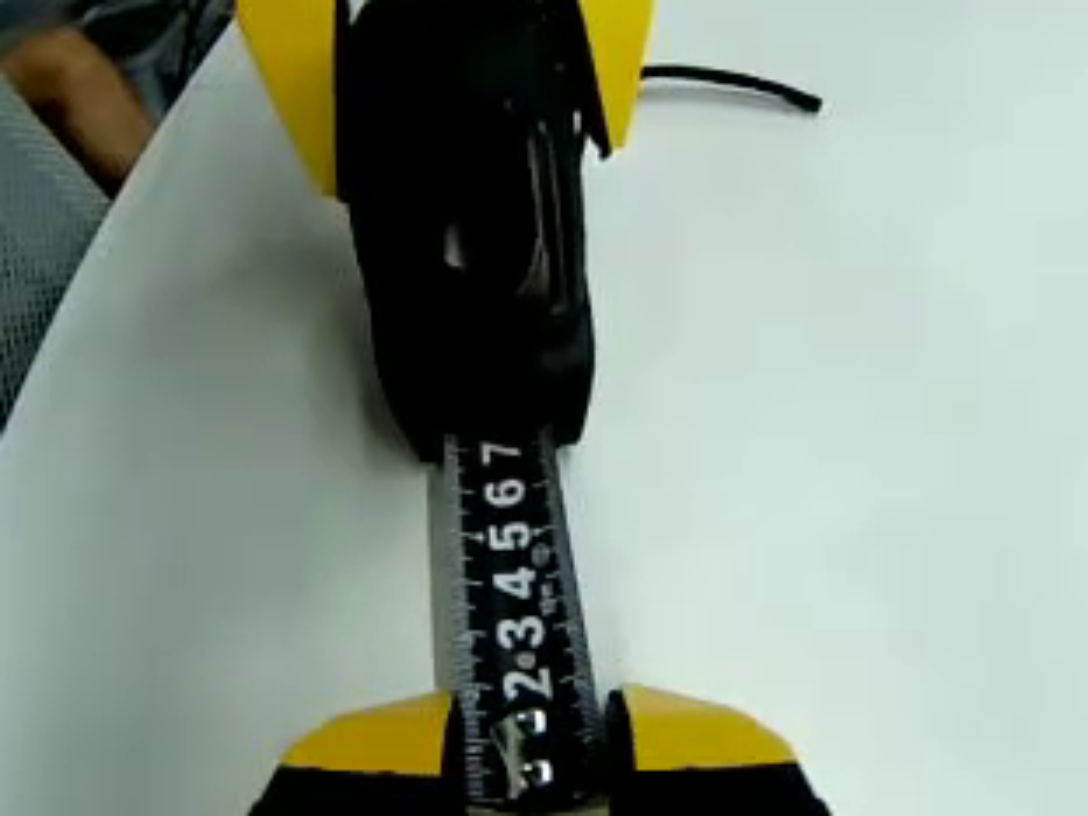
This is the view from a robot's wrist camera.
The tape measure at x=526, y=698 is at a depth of 11.5 centimeters.
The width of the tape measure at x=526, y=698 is 2.3 centimeters.
